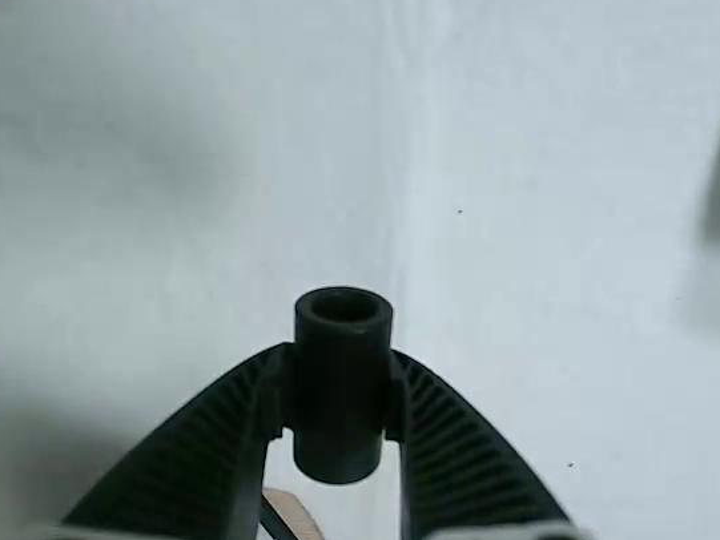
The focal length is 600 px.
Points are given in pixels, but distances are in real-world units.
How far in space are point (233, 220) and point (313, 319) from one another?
0.089 meters

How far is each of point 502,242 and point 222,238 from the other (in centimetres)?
9.4

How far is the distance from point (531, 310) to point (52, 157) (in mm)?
167

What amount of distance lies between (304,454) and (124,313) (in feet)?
0.346

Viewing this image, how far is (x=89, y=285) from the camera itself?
0.203 m

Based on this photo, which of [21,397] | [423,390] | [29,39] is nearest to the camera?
[423,390]

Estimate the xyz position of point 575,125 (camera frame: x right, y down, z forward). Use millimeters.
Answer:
(69, -46, 195)

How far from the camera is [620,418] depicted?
0.735 ft

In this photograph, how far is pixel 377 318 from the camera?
124 millimetres

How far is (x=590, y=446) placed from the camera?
227 millimetres

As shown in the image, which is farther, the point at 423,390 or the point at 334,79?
the point at 334,79

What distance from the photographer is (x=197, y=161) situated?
0.194 meters

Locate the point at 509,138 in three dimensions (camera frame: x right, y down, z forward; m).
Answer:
(0.048, -0.042, 0.195)

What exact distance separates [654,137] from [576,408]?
99 mm

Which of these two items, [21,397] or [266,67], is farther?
[21,397]

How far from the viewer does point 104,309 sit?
0.674 feet

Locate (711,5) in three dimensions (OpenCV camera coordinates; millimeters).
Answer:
(108, -81, 186)

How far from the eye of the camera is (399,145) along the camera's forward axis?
0.639 ft

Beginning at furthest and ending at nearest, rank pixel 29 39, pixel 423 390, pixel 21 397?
pixel 21 397
pixel 29 39
pixel 423 390

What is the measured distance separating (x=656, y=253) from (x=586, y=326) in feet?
0.112

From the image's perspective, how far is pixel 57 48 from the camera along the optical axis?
18.4 cm

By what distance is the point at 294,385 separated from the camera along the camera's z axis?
0.422ft

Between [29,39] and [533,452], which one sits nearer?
[29,39]
